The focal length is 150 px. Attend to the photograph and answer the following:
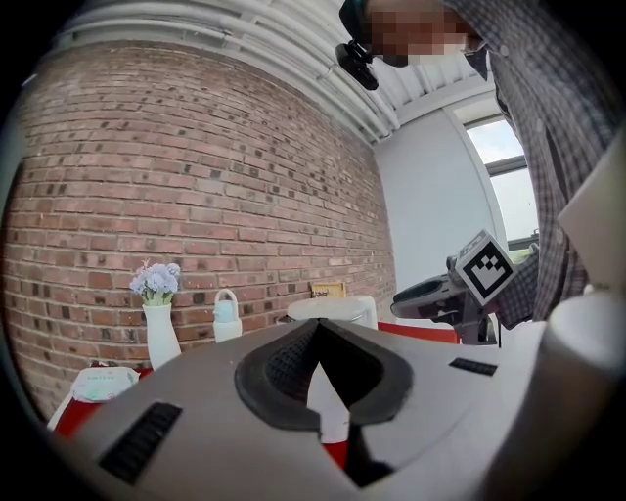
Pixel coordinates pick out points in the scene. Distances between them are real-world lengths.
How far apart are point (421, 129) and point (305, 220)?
5.973 ft

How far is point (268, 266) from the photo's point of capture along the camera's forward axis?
1.958ft

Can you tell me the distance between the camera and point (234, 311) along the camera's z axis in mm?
369

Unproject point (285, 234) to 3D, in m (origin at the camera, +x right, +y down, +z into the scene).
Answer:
(-0.136, -0.066, 0.670)

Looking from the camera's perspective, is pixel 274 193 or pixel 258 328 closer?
pixel 258 328

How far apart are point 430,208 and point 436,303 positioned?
4.994 ft

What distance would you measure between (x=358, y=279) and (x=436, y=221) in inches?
40.13

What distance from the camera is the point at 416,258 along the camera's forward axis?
134.2 cm

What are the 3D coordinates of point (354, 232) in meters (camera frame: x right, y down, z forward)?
(0.292, -0.120, 1.053)

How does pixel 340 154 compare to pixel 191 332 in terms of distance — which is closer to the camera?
pixel 191 332

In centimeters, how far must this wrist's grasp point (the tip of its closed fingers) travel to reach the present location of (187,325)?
53.7

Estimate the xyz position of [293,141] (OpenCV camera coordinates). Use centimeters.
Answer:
(-12.6, -65.5, 77.9)

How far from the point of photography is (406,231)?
142.5 cm

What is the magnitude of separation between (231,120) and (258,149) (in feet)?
0.688

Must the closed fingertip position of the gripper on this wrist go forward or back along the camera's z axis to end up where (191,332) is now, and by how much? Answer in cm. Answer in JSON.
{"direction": "forward", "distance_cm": 25.8}

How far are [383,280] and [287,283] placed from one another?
1015 millimetres

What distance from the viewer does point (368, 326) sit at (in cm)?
28.5

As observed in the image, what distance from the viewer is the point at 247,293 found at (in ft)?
1.721

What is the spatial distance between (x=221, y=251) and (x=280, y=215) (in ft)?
0.993

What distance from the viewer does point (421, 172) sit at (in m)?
1.273

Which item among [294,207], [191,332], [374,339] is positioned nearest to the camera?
[374,339]

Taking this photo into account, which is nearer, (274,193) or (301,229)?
(274,193)

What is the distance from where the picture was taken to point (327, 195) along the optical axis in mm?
904

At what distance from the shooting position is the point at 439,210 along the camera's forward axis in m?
1.161

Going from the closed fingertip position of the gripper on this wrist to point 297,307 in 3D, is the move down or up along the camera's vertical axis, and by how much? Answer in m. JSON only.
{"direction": "down", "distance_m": 0.045}

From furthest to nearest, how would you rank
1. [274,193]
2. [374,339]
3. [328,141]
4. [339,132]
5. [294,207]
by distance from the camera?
1. [339,132]
2. [328,141]
3. [294,207]
4. [274,193]
5. [374,339]

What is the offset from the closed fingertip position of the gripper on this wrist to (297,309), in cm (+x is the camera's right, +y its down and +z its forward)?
(-3.5, 4.4, 11.5)
